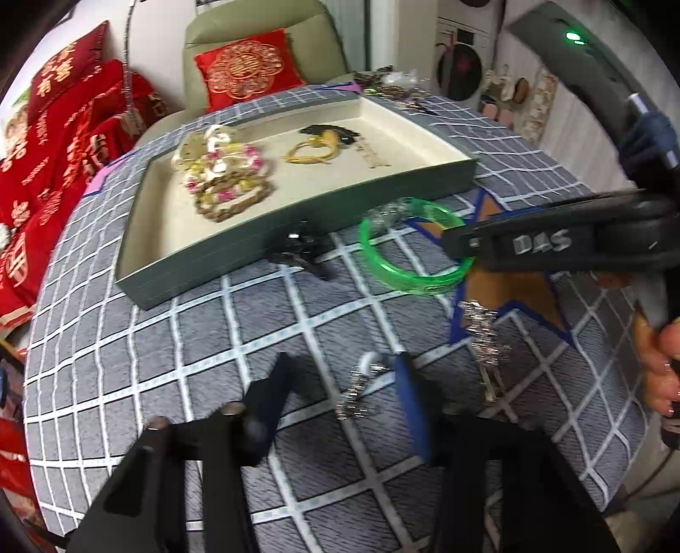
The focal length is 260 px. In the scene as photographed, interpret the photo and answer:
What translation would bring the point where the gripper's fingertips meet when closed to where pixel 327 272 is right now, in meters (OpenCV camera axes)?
(-0.009, -0.046, 0.028)

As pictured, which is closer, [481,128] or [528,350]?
[528,350]

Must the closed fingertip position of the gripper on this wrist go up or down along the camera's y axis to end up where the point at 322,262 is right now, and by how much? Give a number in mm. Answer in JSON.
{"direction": "up", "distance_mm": 53}

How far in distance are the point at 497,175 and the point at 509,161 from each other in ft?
0.203

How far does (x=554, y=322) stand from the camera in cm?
13.4

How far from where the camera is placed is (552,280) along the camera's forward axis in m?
0.152

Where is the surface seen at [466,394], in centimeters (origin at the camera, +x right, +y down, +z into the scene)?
(6.3, 5.3, 11.5)

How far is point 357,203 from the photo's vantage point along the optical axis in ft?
0.542

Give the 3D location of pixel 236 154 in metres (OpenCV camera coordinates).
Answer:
(-0.101, -0.130, 0.210)

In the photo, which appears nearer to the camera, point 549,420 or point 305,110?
point 549,420

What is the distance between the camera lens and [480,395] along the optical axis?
0.115m

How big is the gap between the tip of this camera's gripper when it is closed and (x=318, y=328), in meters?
0.021

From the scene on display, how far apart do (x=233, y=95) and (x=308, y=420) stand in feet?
3.676

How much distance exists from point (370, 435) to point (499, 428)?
0.062 meters

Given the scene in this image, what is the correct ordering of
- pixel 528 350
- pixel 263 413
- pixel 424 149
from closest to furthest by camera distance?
pixel 263 413
pixel 528 350
pixel 424 149

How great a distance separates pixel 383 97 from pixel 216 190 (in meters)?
0.363

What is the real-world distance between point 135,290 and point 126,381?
6.0 centimetres

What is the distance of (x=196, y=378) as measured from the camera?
123 mm

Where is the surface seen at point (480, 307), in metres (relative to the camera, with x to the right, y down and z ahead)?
(0.081, 0.009, 0.139)

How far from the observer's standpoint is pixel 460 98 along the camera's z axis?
1.422m

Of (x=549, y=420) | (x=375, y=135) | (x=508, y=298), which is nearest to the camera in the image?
(x=549, y=420)

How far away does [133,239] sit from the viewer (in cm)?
15.5

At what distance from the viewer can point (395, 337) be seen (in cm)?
13.5

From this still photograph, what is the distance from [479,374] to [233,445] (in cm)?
12.0

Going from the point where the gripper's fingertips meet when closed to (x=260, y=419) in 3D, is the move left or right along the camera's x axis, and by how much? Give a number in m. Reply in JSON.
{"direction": "left", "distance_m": 0.025}

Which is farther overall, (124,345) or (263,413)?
(124,345)

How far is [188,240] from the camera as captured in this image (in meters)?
0.179
